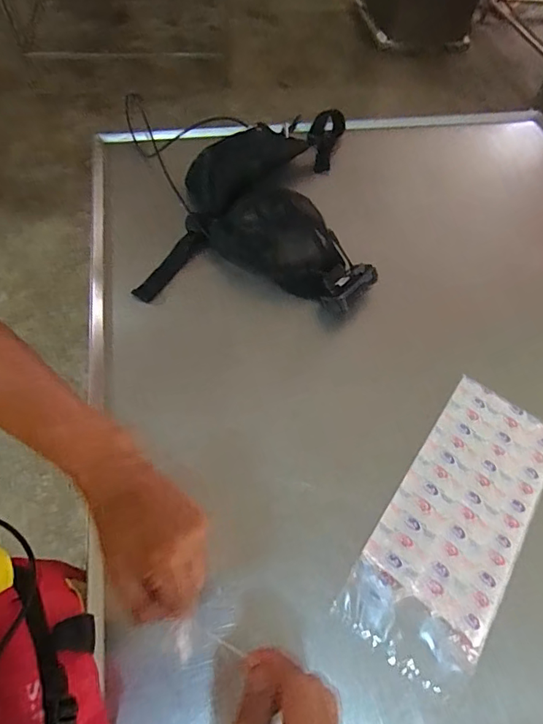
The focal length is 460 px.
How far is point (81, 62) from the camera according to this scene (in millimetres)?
1974

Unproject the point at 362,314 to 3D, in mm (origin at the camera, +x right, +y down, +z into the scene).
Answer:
(154, -84, 772)

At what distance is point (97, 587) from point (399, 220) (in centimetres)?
80.0

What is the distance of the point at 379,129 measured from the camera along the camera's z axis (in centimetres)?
101.9

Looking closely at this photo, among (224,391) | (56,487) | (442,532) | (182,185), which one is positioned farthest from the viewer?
(56,487)

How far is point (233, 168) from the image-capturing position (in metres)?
0.87

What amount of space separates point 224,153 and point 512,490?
2.496 ft

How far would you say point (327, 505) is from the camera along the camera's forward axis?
0.61 m

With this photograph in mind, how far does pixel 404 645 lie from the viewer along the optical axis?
0.53 meters

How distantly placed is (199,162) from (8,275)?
3.929ft

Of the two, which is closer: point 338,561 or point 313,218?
point 338,561

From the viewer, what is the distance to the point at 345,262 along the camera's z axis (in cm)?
79.0

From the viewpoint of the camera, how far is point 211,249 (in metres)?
0.79

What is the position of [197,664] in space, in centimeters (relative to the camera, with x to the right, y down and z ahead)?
(-7.6, 31.1, 52.7)

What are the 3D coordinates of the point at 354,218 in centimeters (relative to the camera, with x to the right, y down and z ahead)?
(17.1, -29.7, 91.5)

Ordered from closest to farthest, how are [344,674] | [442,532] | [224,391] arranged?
1. [344,674]
2. [442,532]
3. [224,391]

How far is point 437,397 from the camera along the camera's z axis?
27.11 inches

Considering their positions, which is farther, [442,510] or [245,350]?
[245,350]

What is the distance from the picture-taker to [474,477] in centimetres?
63.0

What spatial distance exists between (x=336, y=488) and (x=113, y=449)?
335 millimetres

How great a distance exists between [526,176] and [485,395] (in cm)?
58.9

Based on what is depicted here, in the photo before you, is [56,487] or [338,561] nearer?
[338,561]

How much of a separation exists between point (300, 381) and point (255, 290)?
181 mm
